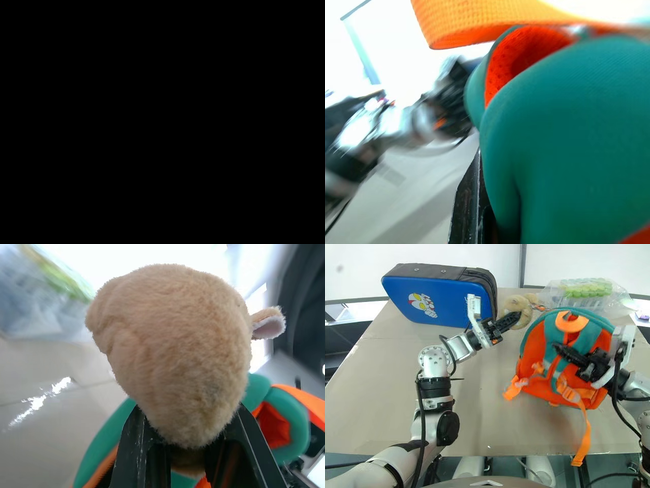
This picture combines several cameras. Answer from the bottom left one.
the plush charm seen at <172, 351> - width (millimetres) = 61
